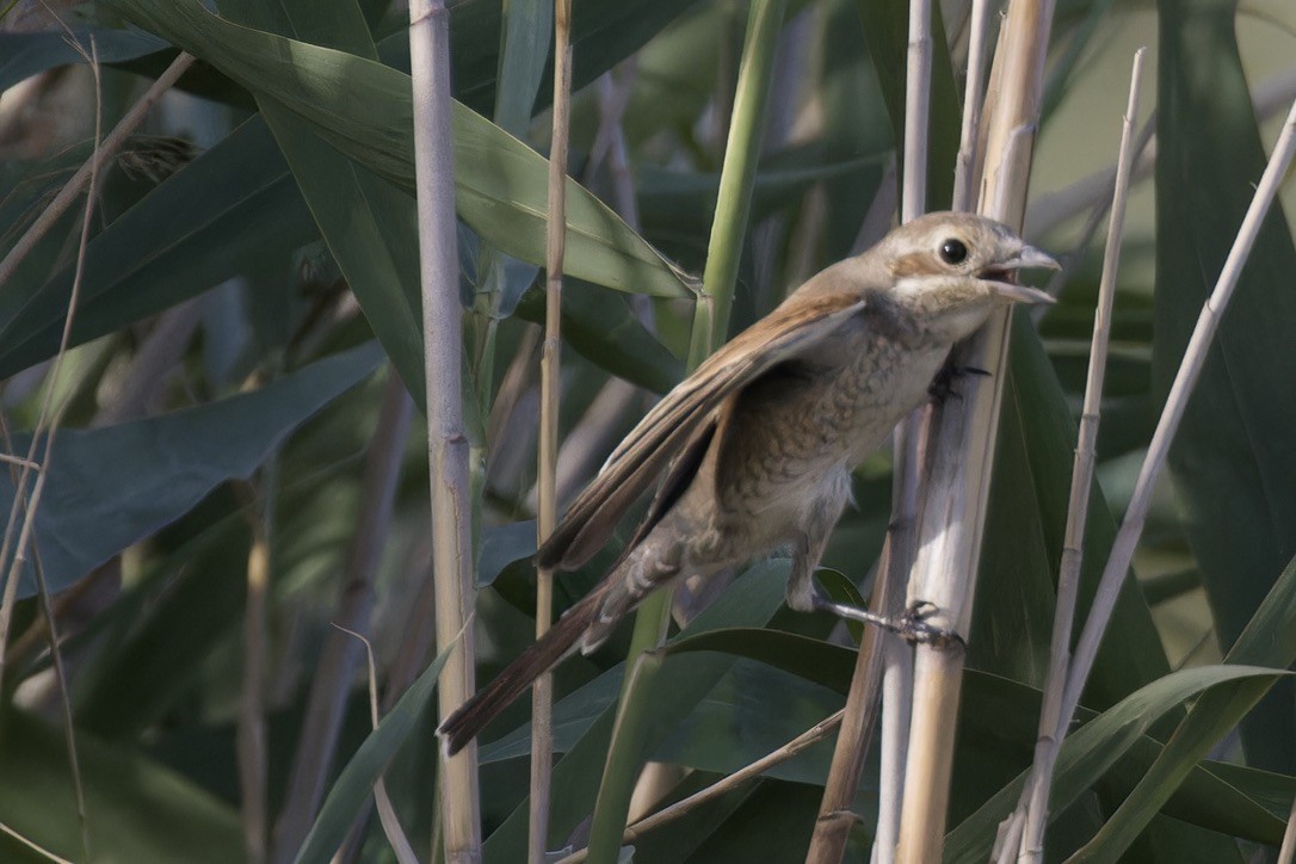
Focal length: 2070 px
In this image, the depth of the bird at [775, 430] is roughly 477mm.
